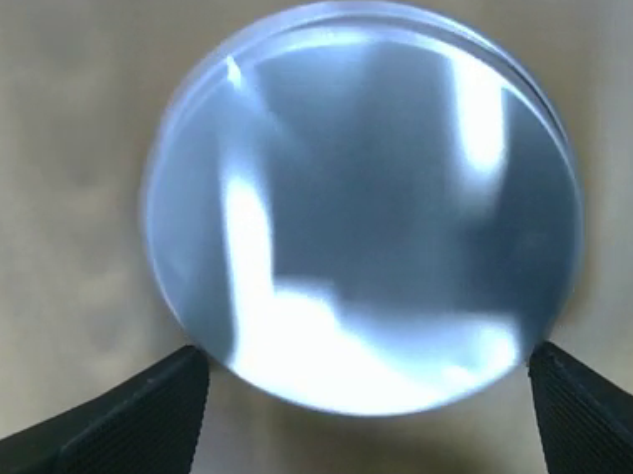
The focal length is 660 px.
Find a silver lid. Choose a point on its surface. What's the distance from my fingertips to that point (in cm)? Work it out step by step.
Where the fingertips would meet: pixel (365, 362), depth ≈ 14.9 cm
Silver lid: pixel (363, 189), depth ≈ 11.9 cm
Ahead = object depth − fingertip depth = 11.9 − 14.9 = -3.0 cm
Right of the fingertips ≈ 0.1 cm
Down from the fingertips ≈ -3.5 cm
Straight-line distance = √(ahead² + right² + down²) = √((-3.0)² + 0.1² + (-3.5)²) = 4.6 cm
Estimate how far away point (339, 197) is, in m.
0.12
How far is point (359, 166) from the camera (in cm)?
11.7
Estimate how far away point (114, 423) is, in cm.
10.2
